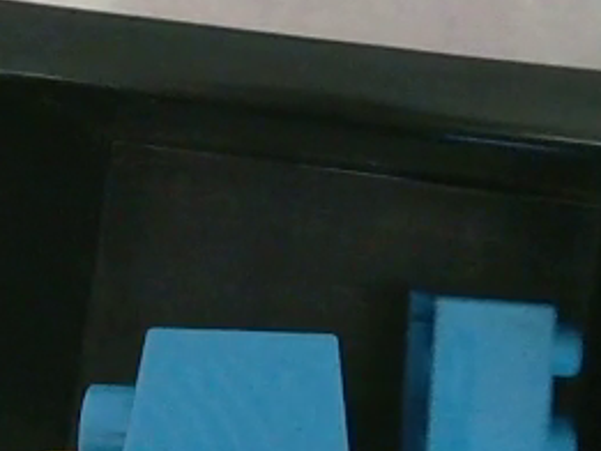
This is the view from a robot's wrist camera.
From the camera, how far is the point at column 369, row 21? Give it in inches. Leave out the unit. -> 7.3
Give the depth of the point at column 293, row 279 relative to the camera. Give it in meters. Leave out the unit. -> 0.182
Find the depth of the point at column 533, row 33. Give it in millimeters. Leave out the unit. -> 186
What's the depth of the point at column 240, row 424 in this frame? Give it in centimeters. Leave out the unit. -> 8.2
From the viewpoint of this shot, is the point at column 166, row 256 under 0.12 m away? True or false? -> False.
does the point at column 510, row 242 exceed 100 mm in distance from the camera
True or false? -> True.
